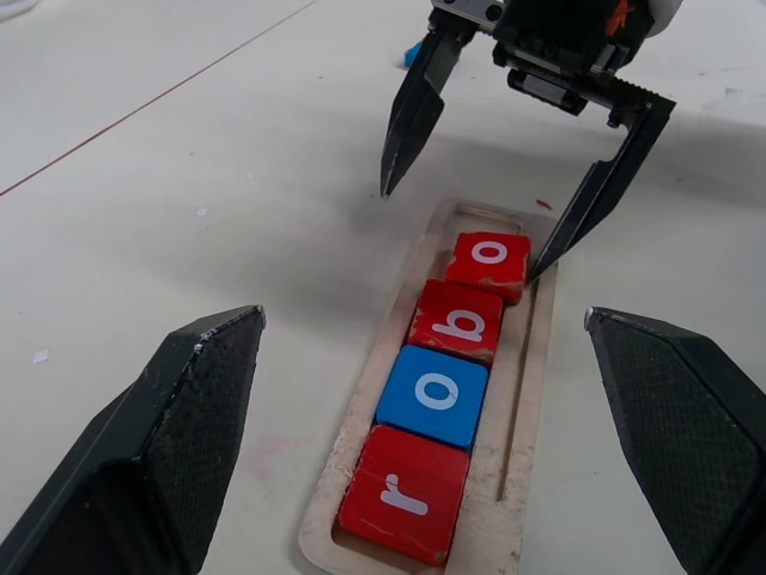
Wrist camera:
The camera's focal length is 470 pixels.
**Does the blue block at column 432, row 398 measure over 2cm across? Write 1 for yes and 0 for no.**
1

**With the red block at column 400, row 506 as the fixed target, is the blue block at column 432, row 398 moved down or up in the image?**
down

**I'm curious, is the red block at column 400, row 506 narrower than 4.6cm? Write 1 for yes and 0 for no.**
1

